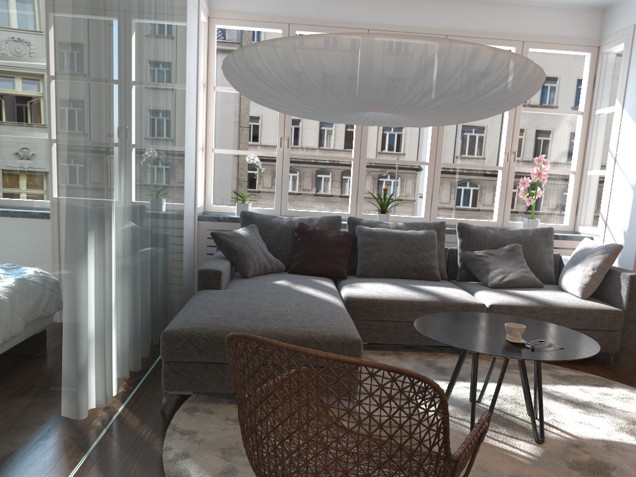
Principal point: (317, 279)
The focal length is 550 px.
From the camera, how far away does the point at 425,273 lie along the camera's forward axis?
13.9 ft

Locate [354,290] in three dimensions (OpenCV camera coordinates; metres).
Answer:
(0.25, 0.08, 3.76)

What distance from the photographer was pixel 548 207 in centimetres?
5004

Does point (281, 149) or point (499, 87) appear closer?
point (499, 87)

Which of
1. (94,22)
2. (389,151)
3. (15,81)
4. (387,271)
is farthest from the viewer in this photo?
(389,151)

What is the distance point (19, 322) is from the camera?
1.59 m

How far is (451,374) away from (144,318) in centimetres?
186

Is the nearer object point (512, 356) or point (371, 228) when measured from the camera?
point (512, 356)

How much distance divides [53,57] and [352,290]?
2.43 m

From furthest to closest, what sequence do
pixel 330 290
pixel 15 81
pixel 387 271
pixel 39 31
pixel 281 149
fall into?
pixel 281 149 → pixel 387 271 → pixel 330 290 → pixel 39 31 → pixel 15 81

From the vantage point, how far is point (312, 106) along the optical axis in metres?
2.39

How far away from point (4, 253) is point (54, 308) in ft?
1.24

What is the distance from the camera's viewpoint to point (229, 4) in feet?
15.3

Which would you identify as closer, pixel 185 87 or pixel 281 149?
pixel 185 87

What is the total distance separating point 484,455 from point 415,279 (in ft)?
6.69

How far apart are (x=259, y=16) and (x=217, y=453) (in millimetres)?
3836

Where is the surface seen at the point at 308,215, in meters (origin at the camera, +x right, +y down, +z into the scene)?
(-0.09, -0.59, 5.01)

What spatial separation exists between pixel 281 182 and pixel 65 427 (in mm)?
3352

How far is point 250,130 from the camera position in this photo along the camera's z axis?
60.6 metres

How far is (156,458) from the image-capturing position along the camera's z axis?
221cm

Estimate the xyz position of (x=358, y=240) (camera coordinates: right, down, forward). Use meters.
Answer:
(0.32, -0.31, 4.33)

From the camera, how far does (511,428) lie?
2657 millimetres

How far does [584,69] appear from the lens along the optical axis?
30.4 meters
